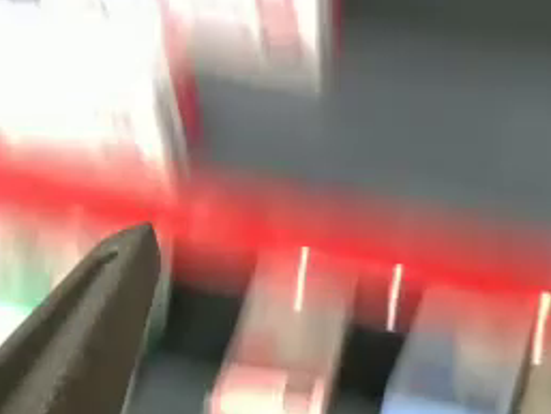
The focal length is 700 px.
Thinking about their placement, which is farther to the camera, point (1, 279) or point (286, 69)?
point (1, 279)

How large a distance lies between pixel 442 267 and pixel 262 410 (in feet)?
1.344

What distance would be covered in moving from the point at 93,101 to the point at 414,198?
0.161 m

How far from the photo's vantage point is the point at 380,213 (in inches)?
13.48

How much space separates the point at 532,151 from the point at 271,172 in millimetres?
133

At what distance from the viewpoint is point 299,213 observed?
0.362 metres

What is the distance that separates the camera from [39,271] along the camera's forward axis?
2.569 feet

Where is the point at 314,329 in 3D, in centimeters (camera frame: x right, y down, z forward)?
(4.1, 12.9, 74.1)

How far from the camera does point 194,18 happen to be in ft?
1.496

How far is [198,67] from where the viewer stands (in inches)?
16.88

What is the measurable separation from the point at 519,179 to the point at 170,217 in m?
0.185

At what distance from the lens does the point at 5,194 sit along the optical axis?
0.438 metres

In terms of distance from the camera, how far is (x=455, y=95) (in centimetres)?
39.2

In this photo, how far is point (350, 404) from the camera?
718 mm

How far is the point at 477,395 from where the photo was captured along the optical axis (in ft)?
2.169

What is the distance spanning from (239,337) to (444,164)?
0.449 meters

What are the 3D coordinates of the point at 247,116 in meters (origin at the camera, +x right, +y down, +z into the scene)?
(-0.014, -0.047, 0.393)

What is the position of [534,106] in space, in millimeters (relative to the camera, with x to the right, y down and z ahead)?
(141, -55, 381)

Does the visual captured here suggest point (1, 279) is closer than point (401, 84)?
No

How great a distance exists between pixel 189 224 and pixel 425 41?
17.9 centimetres
